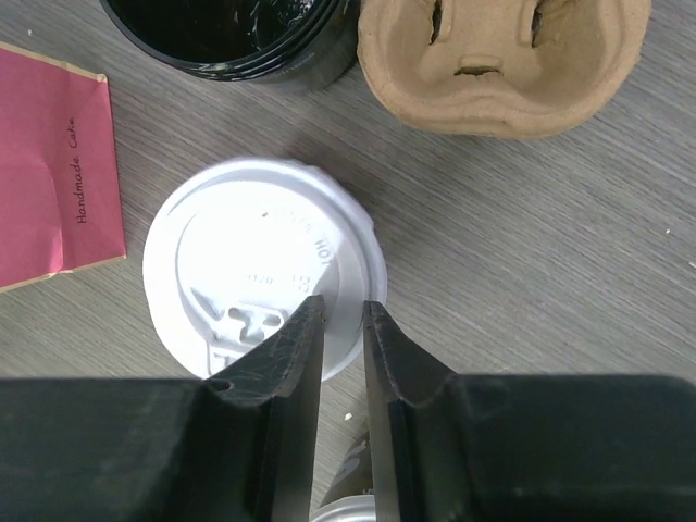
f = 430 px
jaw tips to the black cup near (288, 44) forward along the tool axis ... 5.4 cm.
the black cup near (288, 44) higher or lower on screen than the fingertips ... Higher.
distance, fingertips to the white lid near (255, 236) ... 4.0 cm.
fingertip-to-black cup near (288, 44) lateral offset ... Left 1.6 cm.
